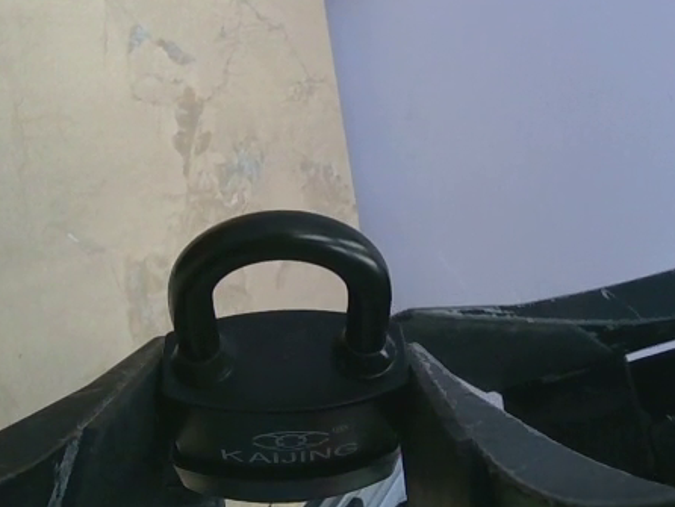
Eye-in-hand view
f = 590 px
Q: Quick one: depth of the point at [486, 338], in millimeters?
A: 197 millimeters.
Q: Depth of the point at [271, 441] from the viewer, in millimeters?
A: 115 millimeters.
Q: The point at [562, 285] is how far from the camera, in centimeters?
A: 70.6 centimeters.
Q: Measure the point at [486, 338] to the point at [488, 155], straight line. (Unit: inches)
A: 21.5 inches.
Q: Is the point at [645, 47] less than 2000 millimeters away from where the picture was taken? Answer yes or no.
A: Yes.
